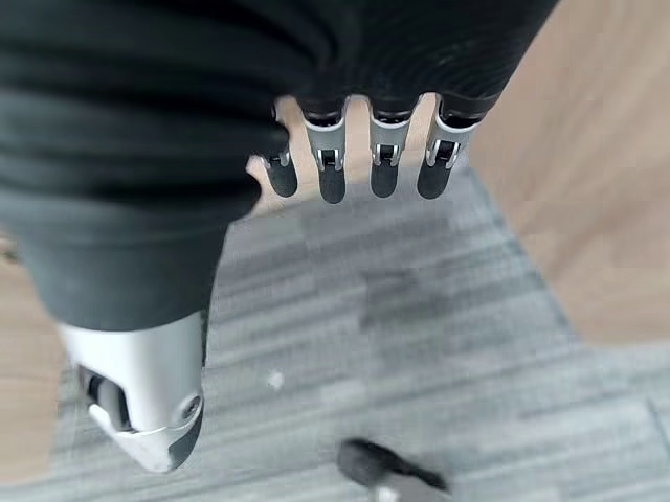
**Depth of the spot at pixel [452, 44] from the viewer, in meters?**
0.064 meters

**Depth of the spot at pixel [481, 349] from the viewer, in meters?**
0.570 meters

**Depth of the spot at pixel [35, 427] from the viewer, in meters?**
0.615 meters

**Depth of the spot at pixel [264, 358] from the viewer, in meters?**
0.644 meters

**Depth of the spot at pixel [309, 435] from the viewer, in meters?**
0.600 meters

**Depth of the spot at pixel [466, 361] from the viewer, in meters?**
0.571 meters

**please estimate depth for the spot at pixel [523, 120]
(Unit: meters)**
0.419 meters

